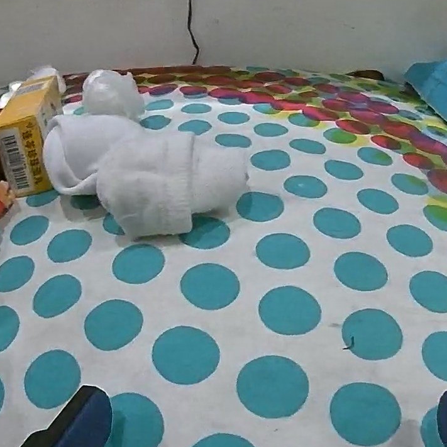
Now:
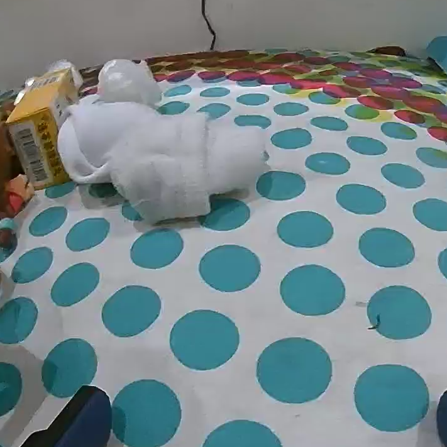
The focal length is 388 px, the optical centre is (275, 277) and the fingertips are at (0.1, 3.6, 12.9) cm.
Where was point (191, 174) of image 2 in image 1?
[176, 192]
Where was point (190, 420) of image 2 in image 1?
[172, 432]
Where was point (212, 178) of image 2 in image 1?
[196, 197]
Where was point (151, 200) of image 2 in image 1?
[135, 216]
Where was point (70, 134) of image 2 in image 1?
[56, 144]
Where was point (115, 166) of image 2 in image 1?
[100, 180]
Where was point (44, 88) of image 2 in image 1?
[30, 95]
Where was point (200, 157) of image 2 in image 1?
[186, 176]
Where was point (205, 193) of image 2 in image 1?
[188, 211]
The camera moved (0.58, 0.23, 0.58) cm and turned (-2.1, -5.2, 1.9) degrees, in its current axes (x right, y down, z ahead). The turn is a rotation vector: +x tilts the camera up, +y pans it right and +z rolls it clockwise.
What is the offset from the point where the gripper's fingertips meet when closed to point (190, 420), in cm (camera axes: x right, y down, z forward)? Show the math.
In image 1: (172, 432)
Lens distortion: too large to triangulate
Depth ≈ 11.3 cm
Right of the camera ≈ -2.7 cm
Down from the camera ≈ 4.5 cm
From the fingertips = (right, down, depth) − fingertips = (-2.7, 4.5, 11.3) − (0.1, 3.6, 12.9) = (-2.8, 0.9, -1.6) cm
Between the fingers? maybe
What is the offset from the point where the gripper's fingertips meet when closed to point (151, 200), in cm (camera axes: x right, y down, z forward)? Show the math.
In image 1: (135, 216)
Lens distortion: too large to triangulate
Depth ≈ 15.7 cm
Right of the camera ≈ -5.3 cm
Down from the camera ≈ -3.2 cm
From the fingertips = (right, down, depth) − fingertips = (-5.3, -3.2, 15.7) − (0.1, 3.6, 12.9) = (-5.4, -6.8, 2.8) cm
Between the fingers? no
